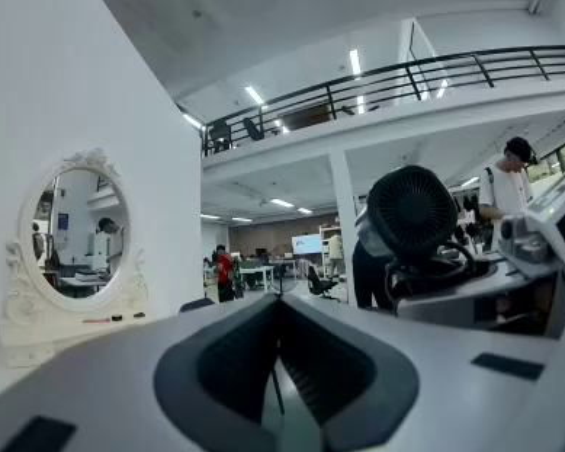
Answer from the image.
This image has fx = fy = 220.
The camera is separated from the point at column 339, row 55 by 3.7 m.
Going straight from the point at column 286, row 226 to the point at column 339, row 55 covers 4.9 m.
The point at column 384, row 150 is at a depth of 3.0 m.
In camera coordinates, the point at column 286, row 226 has a depth of 6.9 m.
The point at column 256, row 214 is at a depth of 6.5 m.
From where the picture was taken, the point at column 185, row 263 is about 1.3 m away.
